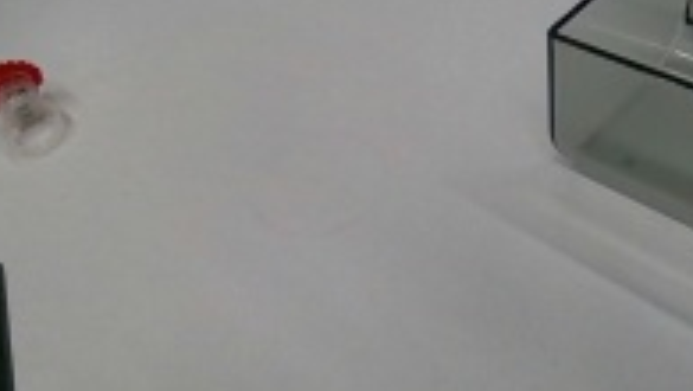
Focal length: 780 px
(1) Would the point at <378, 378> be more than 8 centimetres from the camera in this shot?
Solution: yes
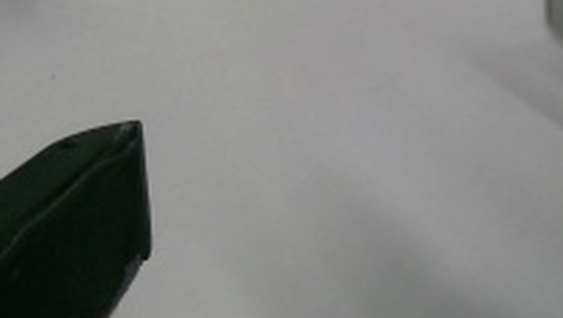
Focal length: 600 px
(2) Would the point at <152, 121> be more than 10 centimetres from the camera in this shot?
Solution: yes
